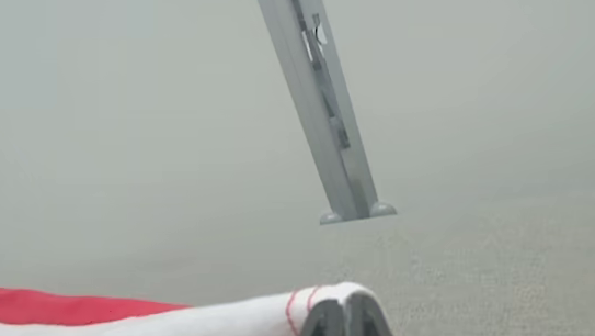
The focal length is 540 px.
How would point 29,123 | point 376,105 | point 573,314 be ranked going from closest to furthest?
point 573,314, point 376,105, point 29,123

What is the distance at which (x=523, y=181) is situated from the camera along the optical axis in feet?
2.27

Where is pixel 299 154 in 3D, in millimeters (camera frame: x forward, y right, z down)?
(778, 3, -17)

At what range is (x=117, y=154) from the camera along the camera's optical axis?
0.88 m

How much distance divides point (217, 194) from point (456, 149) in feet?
1.21

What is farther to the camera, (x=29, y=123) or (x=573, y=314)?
(x=29, y=123)

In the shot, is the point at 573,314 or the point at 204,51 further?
the point at 204,51

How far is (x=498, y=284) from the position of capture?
0.31 m

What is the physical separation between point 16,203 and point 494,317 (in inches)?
37.03

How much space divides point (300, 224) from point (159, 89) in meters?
0.28

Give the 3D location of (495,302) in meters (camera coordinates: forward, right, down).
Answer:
(0.297, 0.115, 0.077)

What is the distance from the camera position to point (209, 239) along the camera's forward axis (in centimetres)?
88.9

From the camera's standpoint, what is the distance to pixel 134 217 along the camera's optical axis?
92.6 centimetres

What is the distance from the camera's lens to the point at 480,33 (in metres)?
0.64

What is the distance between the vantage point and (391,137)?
735 millimetres

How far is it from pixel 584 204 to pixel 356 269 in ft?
0.56

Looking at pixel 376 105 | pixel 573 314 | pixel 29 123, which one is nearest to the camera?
pixel 573 314

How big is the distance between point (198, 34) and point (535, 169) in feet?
1.54

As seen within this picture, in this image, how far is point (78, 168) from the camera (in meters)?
0.92

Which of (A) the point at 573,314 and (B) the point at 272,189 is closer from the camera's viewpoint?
(A) the point at 573,314

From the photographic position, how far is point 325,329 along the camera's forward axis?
0.296 feet

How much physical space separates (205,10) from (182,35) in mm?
49

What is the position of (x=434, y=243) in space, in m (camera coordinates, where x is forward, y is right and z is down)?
(0.389, 0.101, 0.055)
